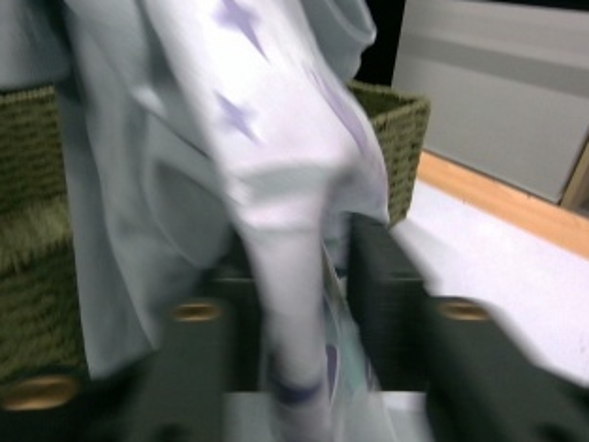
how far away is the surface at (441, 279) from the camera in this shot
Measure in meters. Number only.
0.336

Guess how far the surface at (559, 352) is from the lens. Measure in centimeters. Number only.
28.0

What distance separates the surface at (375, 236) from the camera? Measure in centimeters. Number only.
9.6

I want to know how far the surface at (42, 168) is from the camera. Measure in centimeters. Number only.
40.1

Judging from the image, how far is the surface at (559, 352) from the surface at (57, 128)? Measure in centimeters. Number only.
46.3

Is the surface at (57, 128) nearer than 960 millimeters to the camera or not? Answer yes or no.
Yes.

